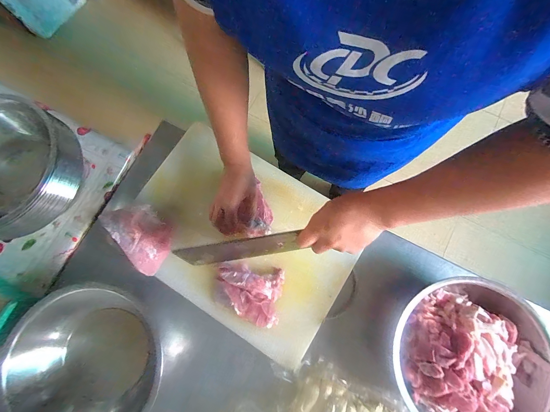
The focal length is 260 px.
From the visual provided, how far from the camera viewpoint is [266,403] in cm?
45.0

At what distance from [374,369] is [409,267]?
0.206m

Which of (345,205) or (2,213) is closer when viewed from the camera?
(345,205)

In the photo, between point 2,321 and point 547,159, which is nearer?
point 547,159

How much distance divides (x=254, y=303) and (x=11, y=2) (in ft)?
6.569

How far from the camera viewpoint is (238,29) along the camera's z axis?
23.7cm

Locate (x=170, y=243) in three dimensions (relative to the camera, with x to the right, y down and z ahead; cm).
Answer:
(-20.3, 7.2, 50.3)

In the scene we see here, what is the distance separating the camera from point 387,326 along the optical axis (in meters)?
0.510

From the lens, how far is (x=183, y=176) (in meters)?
0.548

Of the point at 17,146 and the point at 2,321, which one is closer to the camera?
the point at 2,321

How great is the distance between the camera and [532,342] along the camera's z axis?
0.436m

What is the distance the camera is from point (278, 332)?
48.6 centimetres

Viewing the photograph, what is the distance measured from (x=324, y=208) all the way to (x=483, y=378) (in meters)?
0.359

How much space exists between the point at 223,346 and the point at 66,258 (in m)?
0.364

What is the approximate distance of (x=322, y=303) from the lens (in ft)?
1.615

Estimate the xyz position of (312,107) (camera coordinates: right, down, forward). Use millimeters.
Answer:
(45, -119, 310)

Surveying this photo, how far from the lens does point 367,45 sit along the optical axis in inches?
7.24

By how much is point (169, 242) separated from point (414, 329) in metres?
0.469

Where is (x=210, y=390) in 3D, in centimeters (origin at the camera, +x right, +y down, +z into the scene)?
(-11.8, 34.0, 47.5)

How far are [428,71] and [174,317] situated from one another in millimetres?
545

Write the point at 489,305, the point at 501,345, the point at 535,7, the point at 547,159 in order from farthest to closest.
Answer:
the point at 489,305 → the point at 501,345 → the point at 547,159 → the point at 535,7

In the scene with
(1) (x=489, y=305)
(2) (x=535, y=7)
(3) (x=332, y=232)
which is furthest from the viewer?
(1) (x=489, y=305)

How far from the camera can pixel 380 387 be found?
1.509 feet
